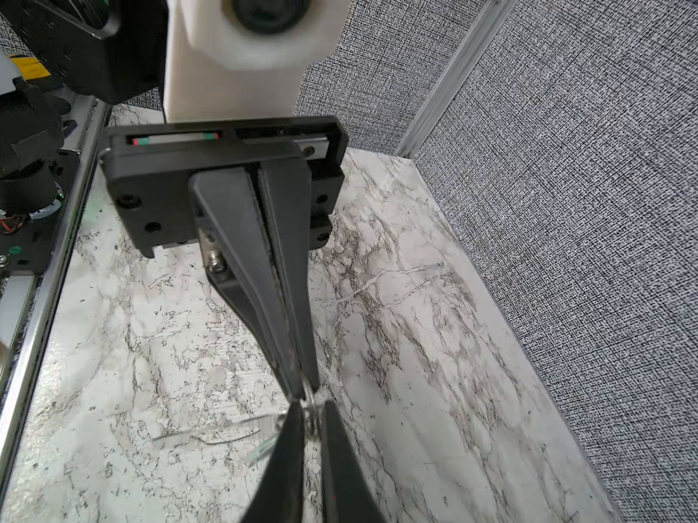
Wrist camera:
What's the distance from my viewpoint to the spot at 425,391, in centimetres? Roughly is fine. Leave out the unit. 44
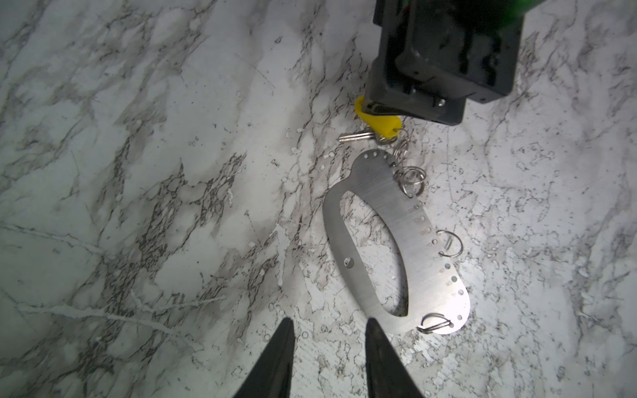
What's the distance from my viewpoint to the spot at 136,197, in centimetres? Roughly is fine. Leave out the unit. 19
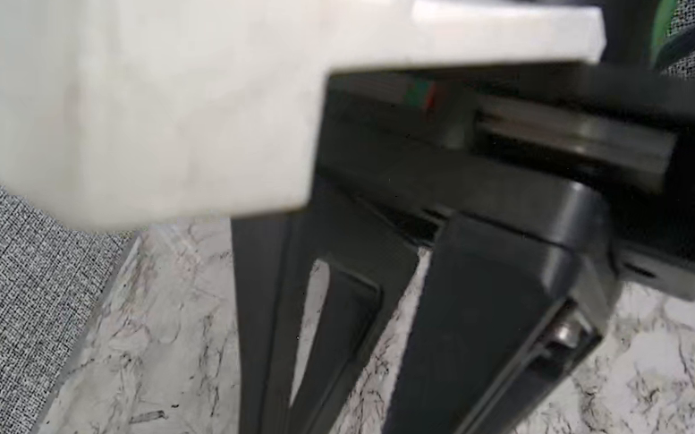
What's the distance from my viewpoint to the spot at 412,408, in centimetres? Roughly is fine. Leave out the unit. 11
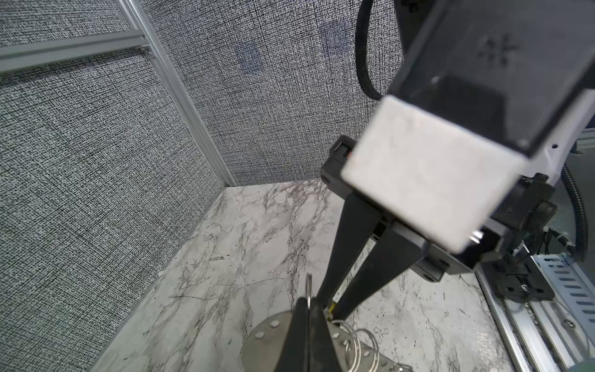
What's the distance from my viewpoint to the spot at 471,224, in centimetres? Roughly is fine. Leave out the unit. 4
